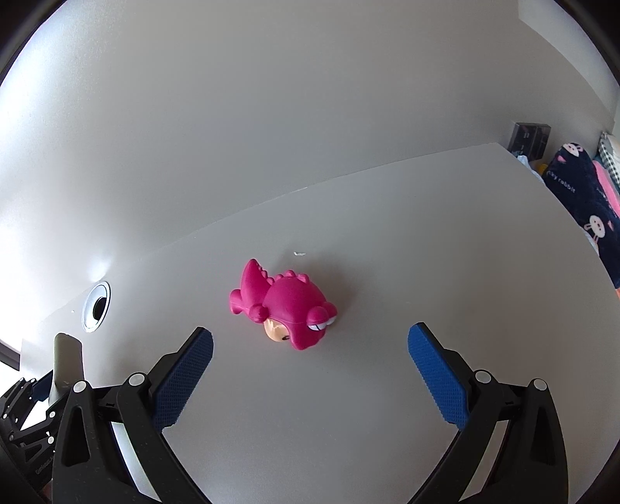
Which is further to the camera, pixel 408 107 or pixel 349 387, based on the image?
pixel 408 107

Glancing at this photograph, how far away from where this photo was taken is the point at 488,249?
15.9cm

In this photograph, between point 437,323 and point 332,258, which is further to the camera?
point 332,258

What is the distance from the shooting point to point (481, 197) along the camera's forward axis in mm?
190

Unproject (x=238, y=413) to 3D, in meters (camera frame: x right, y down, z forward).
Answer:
(-0.046, 0.098, 0.125)

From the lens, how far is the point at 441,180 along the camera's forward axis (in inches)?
8.17

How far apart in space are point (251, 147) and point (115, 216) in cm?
14.7

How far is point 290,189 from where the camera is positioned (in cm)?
22.1

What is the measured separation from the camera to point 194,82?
118 millimetres

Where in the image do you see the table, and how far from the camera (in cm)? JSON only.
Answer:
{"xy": [426, 240], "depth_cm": 17.3}

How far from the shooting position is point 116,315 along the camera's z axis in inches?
7.00

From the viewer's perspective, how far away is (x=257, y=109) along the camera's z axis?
15.2cm

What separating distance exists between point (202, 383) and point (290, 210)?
160 mm

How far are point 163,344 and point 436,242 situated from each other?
234 mm

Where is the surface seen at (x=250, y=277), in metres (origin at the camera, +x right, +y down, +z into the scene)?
(-0.036, 0.010, 0.142)

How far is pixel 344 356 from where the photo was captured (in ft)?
0.452

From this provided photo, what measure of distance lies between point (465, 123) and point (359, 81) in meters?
0.159

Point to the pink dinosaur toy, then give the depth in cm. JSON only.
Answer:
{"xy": [284, 304], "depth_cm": 12.2}

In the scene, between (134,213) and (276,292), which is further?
(134,213)
